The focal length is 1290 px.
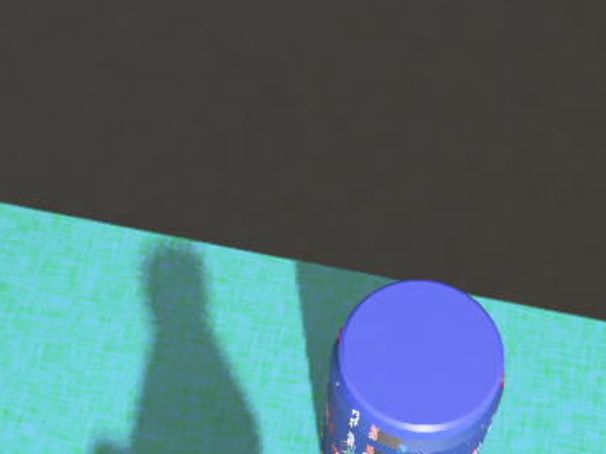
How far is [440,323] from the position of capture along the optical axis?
1.818 ft

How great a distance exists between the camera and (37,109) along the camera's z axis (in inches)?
59.76

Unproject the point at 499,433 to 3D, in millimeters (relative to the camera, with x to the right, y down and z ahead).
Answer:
(103, 108, 674)

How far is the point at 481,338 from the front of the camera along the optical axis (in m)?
0.551

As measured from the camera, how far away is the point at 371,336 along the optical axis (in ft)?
1.805

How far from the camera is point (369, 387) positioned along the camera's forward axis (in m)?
0.539

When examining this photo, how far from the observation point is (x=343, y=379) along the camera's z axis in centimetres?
54.5

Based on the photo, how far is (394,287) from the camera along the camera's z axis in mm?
562

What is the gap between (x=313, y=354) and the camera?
2.275 feet

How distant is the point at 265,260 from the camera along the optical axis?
2.364ft

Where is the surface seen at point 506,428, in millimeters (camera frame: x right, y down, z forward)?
(107, 106, 675)
